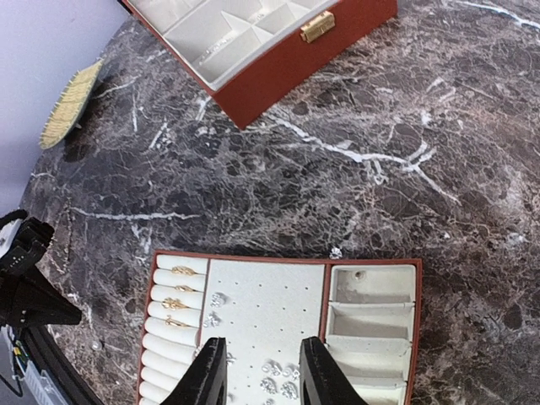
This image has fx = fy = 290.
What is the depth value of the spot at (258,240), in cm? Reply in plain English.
Seen from the camera, the spot at (258,240) lies at a depth of 23.2cm.
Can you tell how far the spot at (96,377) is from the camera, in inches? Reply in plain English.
The camera sees the spot at (96,377) at a depth of 9.9in.
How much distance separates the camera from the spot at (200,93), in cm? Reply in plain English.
Relative to the camera, the spot at (200,93) sits at a depth of 33.3cm.
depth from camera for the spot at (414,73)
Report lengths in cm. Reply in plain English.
In camera coordinates, the spot at (414,73) has a depth of 22.5cm.
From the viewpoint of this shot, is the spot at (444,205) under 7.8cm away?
No.
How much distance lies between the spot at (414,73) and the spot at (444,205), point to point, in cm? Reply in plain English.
Going straight from the spot at (414,73) to the spot at (444,205) covers 13.0cm.
